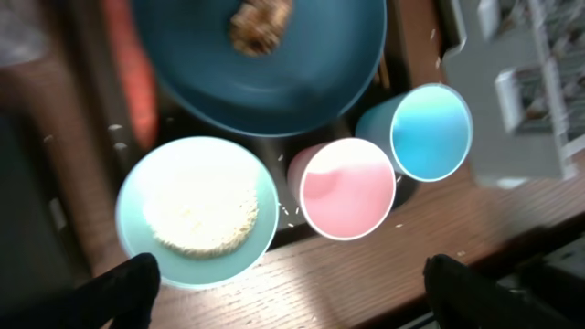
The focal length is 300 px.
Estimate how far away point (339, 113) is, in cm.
25.4
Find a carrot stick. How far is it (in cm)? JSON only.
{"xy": [138, 73], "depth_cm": 23.0}
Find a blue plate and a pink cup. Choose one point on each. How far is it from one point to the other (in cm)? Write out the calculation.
Blue plate: at (266, 73), depth ≈ 27.7 cm
Pink cup: at (347, 186), depth ≈ 26.8 cm
Gap across the image ≈ 12.8 cm
Depth gap = 27.7 - 26.8 = 0.9 cm
Distance = √(gap across the image² + depth gap²) = √(12.8² + 0.9²) = 12.8 cm
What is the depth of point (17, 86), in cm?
22.7
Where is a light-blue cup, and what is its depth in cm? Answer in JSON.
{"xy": [430, 130], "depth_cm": 27.2}
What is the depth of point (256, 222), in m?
0.254
